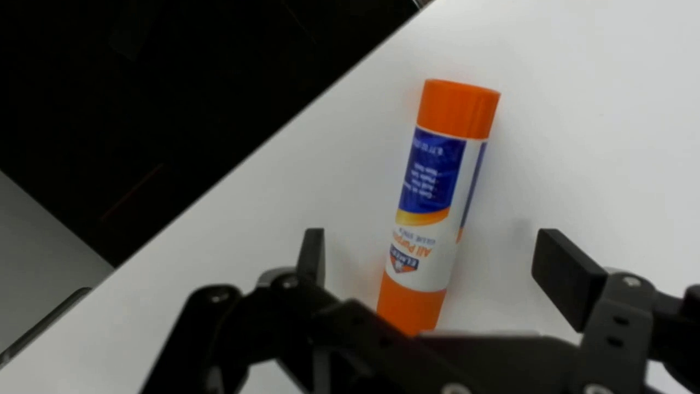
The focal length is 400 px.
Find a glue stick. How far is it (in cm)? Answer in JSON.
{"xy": [432, 180], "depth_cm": 13.5}
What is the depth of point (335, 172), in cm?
16.4
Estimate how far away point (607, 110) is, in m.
0.151
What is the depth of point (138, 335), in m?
0.193
